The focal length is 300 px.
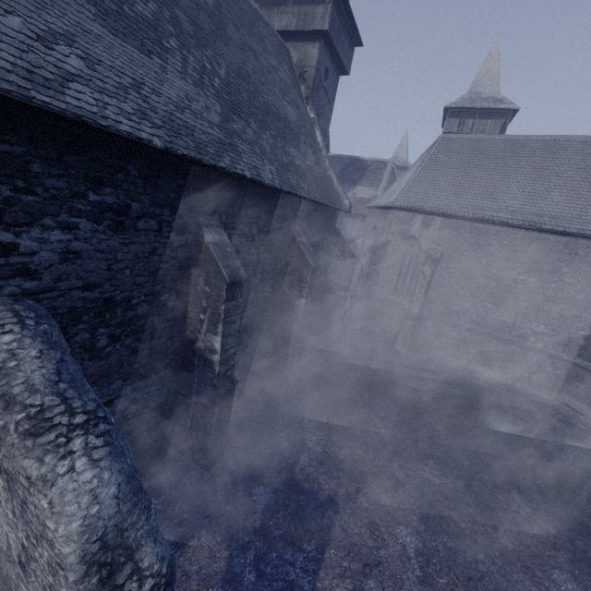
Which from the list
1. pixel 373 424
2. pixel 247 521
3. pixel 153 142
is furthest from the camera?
pixel 373 424

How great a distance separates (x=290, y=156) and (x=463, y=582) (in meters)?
11.6

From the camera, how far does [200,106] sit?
6.05 metres

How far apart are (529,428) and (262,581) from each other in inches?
461

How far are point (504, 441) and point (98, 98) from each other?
563 inches

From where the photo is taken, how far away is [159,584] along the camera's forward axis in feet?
9.70

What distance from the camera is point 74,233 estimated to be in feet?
13.6

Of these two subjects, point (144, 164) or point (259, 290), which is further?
point (259, 290)

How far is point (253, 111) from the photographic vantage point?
839 cm

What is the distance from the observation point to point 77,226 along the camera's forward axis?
4.15 metres

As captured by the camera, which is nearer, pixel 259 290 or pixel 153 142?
pixel 153 142

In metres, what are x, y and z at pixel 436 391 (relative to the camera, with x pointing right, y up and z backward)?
(6.23, -4.27, -13.06)

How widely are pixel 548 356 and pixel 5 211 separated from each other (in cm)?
1791

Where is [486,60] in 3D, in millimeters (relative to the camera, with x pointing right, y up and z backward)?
(13189, 16254, -20438)

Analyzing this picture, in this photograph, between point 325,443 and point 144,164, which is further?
point 325,443

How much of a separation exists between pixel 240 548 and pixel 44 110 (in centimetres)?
752

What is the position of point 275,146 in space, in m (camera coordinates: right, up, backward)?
(-0.60, 4.53, -8.98)

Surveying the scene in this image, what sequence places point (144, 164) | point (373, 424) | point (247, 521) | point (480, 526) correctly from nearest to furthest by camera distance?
point (144, 164)
point (247, 521)
point (480, 526)
point (373, 424)

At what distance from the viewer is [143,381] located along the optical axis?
6039mm

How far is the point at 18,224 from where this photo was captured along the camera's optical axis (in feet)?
11.7

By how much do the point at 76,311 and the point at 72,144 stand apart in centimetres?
233

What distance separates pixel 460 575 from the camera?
5.97 m

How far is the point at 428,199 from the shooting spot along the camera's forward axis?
15680mm
